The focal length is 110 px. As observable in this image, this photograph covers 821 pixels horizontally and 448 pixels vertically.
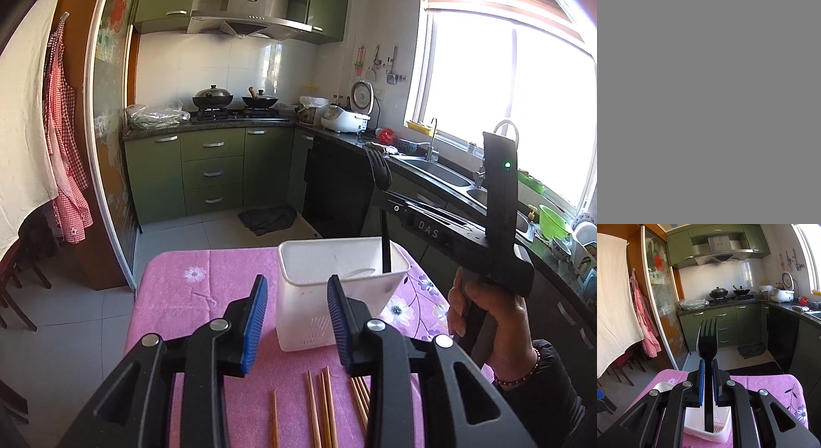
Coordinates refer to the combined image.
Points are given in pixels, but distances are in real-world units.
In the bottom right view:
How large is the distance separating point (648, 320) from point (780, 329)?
144.5 cm

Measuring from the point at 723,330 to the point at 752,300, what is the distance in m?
0.670

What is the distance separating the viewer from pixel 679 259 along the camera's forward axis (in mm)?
1360

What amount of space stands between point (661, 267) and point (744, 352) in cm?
181.2

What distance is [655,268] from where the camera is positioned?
1018mm

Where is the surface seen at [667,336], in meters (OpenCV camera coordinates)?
(-0.502, 0.010, 1.222)

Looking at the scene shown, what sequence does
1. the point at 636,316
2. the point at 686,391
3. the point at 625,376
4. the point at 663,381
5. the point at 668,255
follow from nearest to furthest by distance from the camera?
1. the point at 686,391
2. the point at 663,381
3. the point at 636,316
4. the point at 625,376
5. the point at 668,255

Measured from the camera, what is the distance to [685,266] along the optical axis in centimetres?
166.3

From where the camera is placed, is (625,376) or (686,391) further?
(625,376)

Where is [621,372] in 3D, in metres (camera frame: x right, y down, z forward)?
(-1.342, 0.551, 1.158)

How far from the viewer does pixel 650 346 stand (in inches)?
41.09

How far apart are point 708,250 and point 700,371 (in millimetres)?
2224

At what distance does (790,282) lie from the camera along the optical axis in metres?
0.937

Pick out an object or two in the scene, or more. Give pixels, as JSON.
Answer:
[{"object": "black fork", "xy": [707, 341]}]

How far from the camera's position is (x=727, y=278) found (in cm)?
179.2

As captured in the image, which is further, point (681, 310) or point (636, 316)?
point (681, 310)

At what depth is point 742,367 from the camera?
1.370 meters

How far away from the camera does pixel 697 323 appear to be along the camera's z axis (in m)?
1.630
